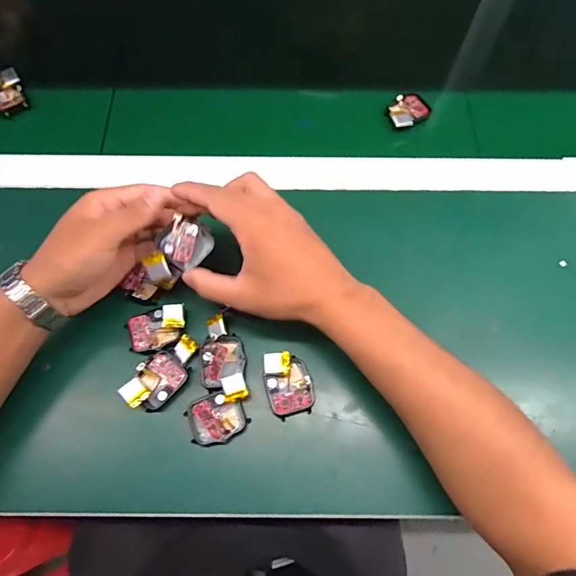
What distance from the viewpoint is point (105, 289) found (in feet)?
1.182

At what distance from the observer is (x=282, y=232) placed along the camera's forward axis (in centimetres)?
30.4

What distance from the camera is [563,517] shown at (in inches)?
9.89

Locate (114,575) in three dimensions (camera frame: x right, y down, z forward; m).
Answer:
(-0.189, 0.313, 0.461)

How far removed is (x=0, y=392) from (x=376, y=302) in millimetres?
294

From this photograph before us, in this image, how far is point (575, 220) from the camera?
415mm

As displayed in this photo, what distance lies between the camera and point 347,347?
302 millimetres

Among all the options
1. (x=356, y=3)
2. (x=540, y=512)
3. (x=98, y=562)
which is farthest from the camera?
(x=356, y=3)

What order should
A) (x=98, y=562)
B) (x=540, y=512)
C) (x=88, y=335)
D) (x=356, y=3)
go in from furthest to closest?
(x=356, y=3) > (x=98, y=562) > (x=88, y=335) > (x=540, y=512)

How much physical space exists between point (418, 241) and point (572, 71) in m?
0.525

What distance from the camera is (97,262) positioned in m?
0.321

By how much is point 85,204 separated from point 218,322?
14.2 cm

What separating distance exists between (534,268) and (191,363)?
1.092ft

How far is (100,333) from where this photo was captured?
37.9cm

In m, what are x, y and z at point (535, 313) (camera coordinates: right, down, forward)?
(0.228, 0.024, 0.391)

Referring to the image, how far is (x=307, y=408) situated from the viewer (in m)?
0.348

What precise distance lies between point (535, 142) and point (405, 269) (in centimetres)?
26.1

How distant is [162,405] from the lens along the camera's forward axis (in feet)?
1.147

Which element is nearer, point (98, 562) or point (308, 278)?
point (308, 278)

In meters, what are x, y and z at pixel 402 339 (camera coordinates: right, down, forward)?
(0.081, 0.036, 0.296)

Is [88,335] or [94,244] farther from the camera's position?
[88,335]

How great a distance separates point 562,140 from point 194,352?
1.614ft

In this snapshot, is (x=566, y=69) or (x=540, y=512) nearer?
(x=540, y=512)
